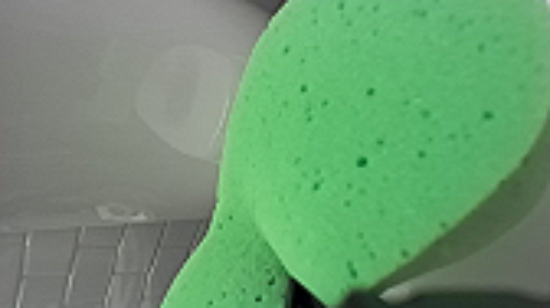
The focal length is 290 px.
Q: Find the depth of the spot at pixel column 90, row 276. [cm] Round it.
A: 61 cm, roughly.
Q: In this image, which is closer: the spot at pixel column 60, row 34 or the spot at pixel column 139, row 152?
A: Closer: the spot at pixel column 60, row 34
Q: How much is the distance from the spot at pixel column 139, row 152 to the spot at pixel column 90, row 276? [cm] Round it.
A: Roughly 47 cm in a straight line.
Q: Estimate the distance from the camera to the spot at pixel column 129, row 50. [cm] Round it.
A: It's roughly 28 cm from the lens.
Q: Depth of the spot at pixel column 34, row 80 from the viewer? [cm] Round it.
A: The depth is 25 cm.
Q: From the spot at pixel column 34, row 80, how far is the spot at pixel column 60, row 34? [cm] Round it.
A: That's roughly 5 cm.
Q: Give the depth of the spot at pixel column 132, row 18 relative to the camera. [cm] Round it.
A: Its depth is about 28 cm.
